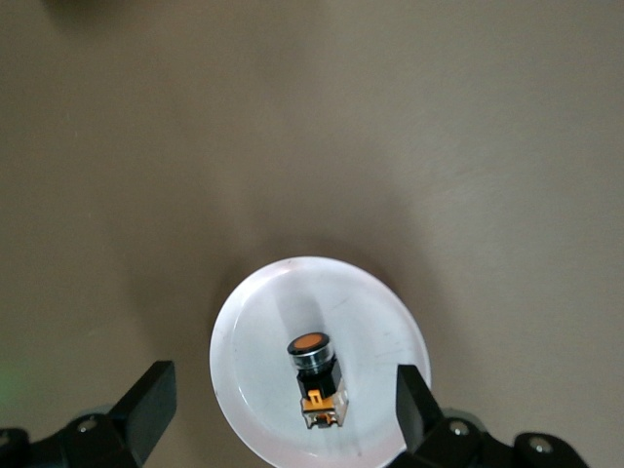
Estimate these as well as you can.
How far away along the pointing direction is the pink plate near 263,342 from the gripper fingertips?
Answer:
0.164 m.
Fingertips to the orange switch near 314,376: how far?
Answer:
0.135 m.
L/R offset to the pink plate near 263,342 from the tips?
Answer:
0.032 m left.
